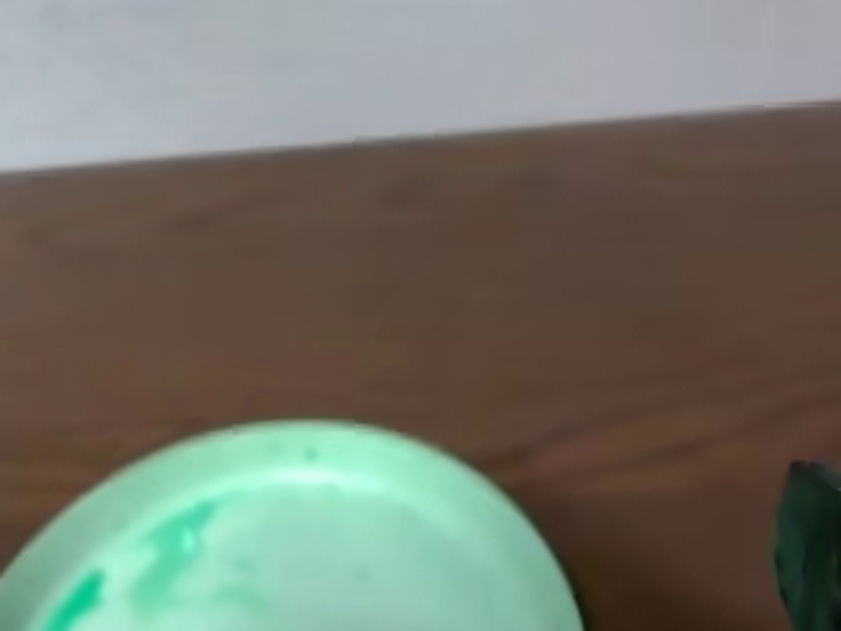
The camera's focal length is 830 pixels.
Viewed through the wrist-mounted camera, the plate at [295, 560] is displaced vertically from the gripper's boresight by 157 mm down.
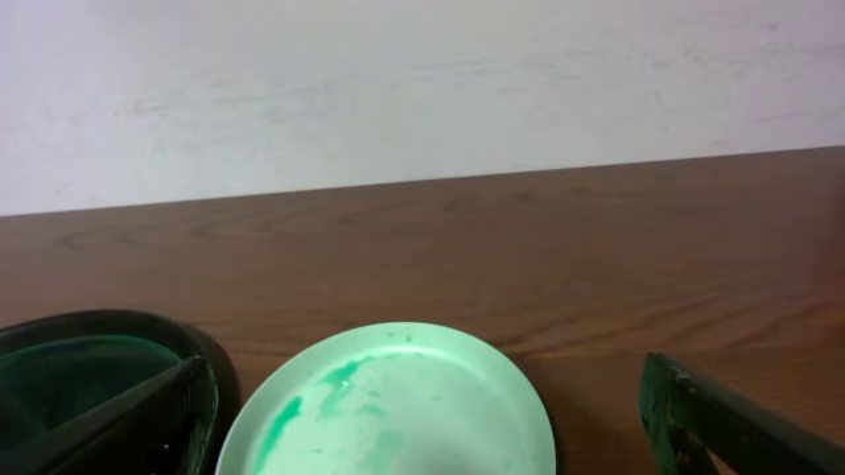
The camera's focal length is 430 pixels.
Viewed through the wrist-mounted camera, the plate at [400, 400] is displaced vertically from the gripper's boresight by 149 mm down.
